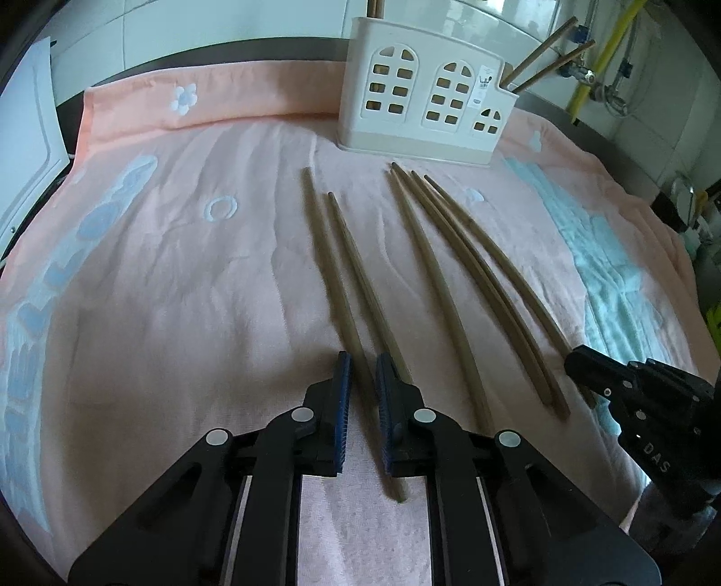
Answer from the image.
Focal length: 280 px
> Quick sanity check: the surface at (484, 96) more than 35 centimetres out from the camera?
No
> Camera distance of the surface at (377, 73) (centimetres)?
Around 19.4 centimetres
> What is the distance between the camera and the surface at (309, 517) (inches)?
Around 3.2 inches
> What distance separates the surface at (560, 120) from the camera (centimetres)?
Around 34.8 centimetres
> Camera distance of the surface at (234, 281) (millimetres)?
Around 143 millimetres
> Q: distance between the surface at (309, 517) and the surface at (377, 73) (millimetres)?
Around 310 millimetres
